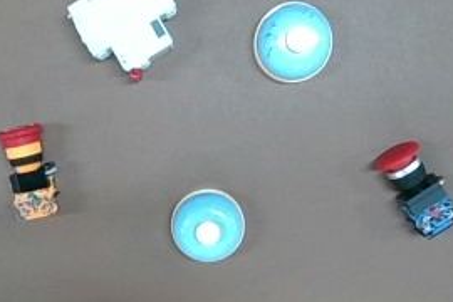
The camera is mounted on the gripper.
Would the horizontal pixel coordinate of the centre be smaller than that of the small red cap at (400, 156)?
yes

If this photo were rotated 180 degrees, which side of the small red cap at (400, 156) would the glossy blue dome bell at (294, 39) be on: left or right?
right

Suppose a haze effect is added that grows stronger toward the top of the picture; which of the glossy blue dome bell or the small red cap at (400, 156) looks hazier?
the glossy blue dome bell

